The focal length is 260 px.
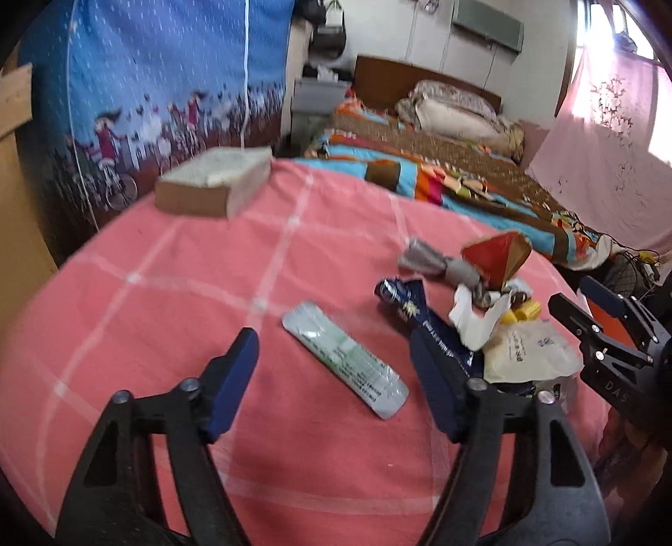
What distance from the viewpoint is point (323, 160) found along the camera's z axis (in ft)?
1.812

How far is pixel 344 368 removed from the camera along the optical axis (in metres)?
0.125

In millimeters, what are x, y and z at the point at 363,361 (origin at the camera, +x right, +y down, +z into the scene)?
(17, 48, 127)

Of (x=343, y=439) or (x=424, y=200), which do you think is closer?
(x=343, y=439)

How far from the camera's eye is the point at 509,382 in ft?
0.343

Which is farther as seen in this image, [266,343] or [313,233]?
[313,233]

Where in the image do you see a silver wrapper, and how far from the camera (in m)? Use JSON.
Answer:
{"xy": [344, 358], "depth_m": 0.127}

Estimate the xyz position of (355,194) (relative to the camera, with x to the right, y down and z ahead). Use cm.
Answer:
(2.8, -8.5, 29.0)

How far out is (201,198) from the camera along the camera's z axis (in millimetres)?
208

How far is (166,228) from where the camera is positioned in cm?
19.4

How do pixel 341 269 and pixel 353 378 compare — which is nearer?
pixel 353 378

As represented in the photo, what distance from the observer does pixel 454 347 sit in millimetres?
134

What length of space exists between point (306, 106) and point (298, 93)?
0.128 m

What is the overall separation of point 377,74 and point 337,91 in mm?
487

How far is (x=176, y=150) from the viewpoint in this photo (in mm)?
627

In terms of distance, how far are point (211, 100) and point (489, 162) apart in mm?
1450

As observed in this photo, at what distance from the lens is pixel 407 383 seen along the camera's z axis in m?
0.126

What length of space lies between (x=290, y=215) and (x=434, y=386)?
0.622 ft
